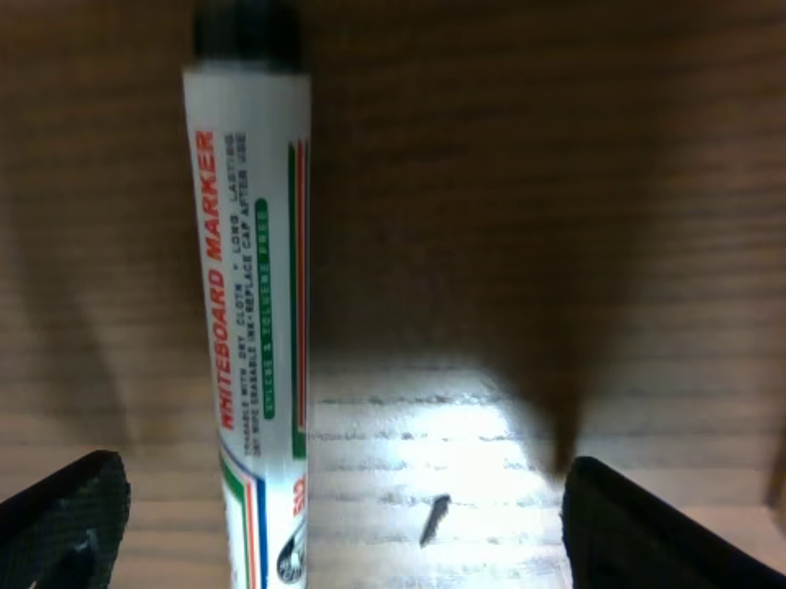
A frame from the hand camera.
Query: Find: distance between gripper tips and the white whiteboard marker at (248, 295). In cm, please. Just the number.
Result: 4.3
